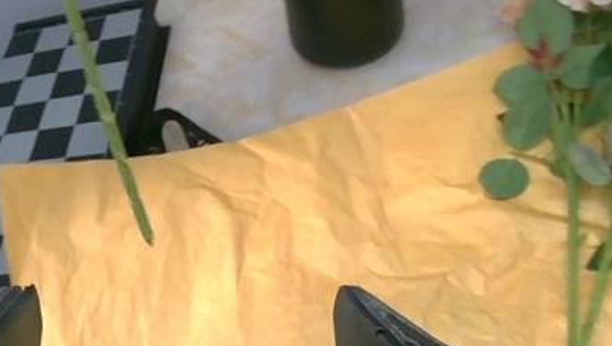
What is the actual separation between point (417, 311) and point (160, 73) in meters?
0.339

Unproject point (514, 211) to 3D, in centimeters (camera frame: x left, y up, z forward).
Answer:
(-13.2, -2.6, 46.8)

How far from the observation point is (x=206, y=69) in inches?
24.67

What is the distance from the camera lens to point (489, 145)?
1.674ft

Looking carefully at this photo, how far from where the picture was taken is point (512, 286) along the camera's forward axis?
437 millimetres

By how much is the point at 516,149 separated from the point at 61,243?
1.054ft

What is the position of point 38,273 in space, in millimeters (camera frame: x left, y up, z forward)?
(177, -66, 431)

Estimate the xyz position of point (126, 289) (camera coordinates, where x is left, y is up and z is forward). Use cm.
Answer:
(12.1, -7.8, 44.5)

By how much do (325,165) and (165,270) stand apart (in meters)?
0.141

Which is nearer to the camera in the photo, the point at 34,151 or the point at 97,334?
the point at 97,334

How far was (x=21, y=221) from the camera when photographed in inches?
17.13

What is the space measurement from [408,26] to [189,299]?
0.309 meters

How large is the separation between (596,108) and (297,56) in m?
0.245

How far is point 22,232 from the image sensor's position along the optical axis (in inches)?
17.11

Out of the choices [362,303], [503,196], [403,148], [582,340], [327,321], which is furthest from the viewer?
[403,148]

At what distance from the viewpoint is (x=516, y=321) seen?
42.2 centimetres

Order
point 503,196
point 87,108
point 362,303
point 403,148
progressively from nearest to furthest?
point 362,303 → point 503,196 → point 403,148 → point 87,108

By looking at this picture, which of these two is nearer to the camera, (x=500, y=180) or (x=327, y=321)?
(x=327, y=321)

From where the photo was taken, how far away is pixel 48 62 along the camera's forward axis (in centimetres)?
61.8

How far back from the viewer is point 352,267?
457 mm

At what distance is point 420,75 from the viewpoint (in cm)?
56.9

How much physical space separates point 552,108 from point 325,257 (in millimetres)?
186

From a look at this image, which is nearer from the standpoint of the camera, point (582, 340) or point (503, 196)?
point (582, 340)
